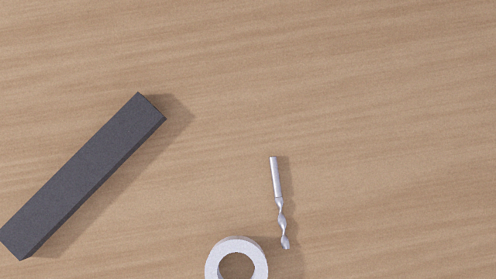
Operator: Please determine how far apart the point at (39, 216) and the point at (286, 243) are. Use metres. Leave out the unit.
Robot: 0.21
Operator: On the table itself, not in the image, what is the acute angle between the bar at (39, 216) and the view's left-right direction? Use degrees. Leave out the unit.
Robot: 46
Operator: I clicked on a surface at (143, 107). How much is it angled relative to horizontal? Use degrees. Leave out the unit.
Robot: 0
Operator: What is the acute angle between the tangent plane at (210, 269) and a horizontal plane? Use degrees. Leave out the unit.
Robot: 0
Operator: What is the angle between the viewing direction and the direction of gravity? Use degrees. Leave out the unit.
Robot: 5
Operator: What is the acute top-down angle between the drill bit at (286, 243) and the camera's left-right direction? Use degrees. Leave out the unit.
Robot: 82
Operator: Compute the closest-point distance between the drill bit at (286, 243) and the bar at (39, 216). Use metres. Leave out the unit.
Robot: 0.10
